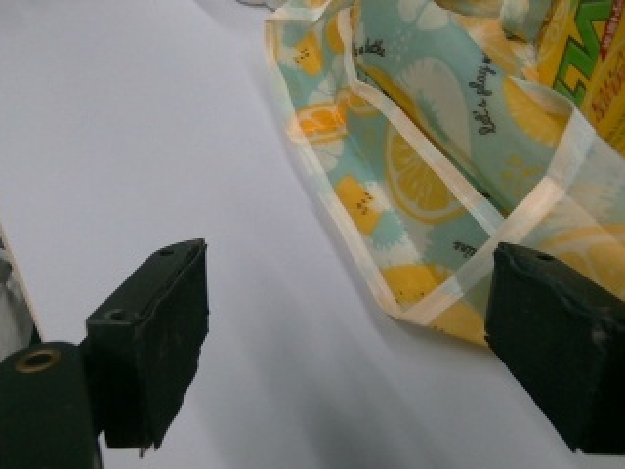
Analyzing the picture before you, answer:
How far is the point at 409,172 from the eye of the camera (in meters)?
0.167

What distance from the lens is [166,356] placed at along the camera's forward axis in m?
0.073

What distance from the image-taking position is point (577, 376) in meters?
0.070

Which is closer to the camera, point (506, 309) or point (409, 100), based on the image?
point (506, 309)

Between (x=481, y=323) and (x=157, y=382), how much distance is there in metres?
0.103

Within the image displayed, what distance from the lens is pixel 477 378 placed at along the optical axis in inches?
5.43

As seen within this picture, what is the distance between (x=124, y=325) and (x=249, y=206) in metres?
0.121

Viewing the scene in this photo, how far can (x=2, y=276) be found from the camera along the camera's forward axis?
25.8cm

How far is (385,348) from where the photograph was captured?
145 millimetres

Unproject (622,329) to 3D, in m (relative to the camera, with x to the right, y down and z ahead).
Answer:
(0.046, 0.014, 0.063)

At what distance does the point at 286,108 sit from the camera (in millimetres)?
202

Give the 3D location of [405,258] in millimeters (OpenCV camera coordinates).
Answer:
(35, 9, 159)

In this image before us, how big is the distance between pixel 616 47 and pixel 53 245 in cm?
23.0

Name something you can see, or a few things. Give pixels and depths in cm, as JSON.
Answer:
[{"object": "lemon-print cloth bag", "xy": [440, 196], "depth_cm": 15.5}]

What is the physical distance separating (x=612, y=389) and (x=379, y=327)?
0.286 ft

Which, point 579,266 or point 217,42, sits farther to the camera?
point 217,42

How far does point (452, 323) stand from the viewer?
13.6cm

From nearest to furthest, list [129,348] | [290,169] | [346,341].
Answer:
[129,348] < [346,341] < [290,169]
